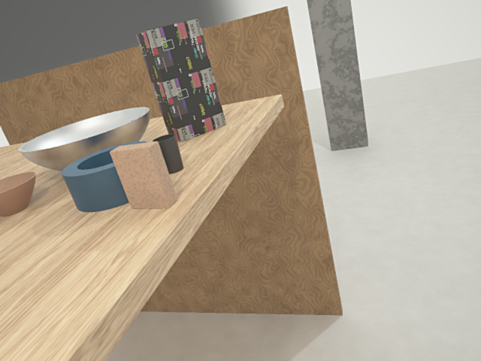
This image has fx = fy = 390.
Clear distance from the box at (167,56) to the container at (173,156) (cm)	12.8 cm
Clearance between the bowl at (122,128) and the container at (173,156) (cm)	8.0 cm
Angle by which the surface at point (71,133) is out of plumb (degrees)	28°
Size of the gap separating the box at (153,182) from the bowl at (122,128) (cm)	14.8 cm
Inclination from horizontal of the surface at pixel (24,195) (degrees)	56°
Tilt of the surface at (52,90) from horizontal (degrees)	90°
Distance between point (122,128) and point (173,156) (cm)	11.7 cm
